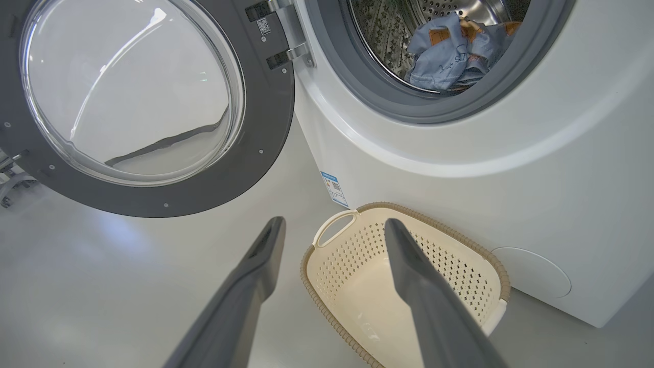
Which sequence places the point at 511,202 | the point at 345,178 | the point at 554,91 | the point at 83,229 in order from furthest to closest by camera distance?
the point at 83,229
the point at 345,178
the point at 511,202
the point at 554,91

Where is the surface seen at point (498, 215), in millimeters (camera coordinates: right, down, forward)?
(219, 43, 312)

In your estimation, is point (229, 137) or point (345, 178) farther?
point (345, 178)

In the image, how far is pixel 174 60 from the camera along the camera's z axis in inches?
13.13

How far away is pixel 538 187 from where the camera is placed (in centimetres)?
25.4

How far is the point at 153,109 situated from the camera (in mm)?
354

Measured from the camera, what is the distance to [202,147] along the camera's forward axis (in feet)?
1.346

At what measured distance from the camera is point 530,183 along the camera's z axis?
259mm

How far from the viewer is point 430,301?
65 mm

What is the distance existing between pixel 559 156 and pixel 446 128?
0.395 ft

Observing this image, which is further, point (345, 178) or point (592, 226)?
point (345, 178)

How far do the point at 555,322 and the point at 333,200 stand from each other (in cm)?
48.3

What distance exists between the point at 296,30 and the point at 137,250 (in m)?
0.852

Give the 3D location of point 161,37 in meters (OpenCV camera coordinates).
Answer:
(-0.213, -0.187, 0.315)

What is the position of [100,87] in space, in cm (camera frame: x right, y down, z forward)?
(-29.5, -12.4, 31.6)

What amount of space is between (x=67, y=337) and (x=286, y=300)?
0.594 metres

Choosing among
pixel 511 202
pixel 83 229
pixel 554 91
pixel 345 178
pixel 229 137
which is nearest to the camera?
pixel 554 91

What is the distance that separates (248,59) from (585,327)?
2.001 ft

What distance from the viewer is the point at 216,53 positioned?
351mm

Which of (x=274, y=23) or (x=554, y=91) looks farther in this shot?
(x=274, y=23)

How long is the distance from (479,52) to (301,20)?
0.848 ft

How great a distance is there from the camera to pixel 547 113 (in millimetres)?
223

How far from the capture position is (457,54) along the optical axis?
306mm
